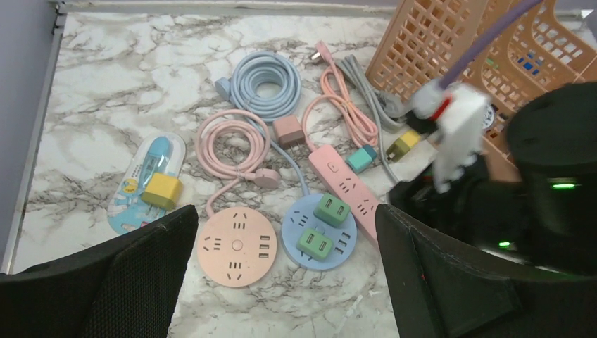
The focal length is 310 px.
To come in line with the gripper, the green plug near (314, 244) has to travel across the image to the left.
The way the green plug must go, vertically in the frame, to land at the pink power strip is up.
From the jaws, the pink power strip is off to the right as seen in the photo.
